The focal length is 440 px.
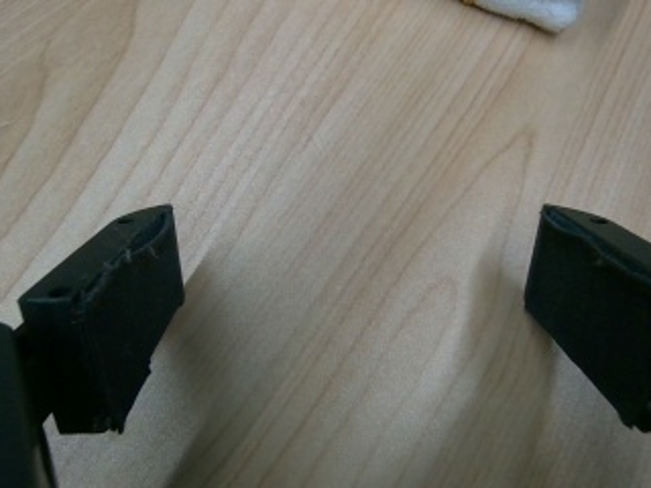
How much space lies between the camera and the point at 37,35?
0.430 feet

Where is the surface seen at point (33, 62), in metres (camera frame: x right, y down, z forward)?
(-0.085, -0.053, 0.127)

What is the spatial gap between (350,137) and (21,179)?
0.282ft

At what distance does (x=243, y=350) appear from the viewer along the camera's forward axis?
0.10 m

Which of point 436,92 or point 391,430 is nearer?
point 391,430

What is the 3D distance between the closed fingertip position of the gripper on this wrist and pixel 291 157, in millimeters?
31

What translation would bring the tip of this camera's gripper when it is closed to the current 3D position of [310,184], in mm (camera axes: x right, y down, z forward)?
(-13, -17, 0)

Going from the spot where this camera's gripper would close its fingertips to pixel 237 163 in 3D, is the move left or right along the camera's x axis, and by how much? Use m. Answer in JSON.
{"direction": "left", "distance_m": 0.032}

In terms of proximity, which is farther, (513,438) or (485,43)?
(485,43)

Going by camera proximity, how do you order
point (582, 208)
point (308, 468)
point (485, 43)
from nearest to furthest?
point (308, 468), point (582, 208), point (485, 43)

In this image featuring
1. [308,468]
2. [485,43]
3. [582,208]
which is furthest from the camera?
[485,43]

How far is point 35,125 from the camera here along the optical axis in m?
0.12

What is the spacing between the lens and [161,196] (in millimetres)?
111

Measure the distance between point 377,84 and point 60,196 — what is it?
3.51 inches

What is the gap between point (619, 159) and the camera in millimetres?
115

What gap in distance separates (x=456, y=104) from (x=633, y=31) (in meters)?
0.06

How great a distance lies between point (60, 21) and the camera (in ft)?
0.44

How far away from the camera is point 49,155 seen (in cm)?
11.5

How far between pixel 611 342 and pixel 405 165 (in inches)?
2.42

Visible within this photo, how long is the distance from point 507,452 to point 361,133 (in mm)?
82

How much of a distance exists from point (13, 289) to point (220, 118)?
0.07 meters

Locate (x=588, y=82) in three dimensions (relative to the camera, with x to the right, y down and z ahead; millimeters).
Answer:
(75, -46, 125)

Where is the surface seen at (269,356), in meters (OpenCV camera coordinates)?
(-0.012, 0.025, 0.096)

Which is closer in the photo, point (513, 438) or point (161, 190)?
point (513, 438)

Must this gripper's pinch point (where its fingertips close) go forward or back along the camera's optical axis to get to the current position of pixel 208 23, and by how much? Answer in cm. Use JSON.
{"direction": "forward", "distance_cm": 2.1}

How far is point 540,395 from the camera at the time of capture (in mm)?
93

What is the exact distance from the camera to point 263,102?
0.12 meters
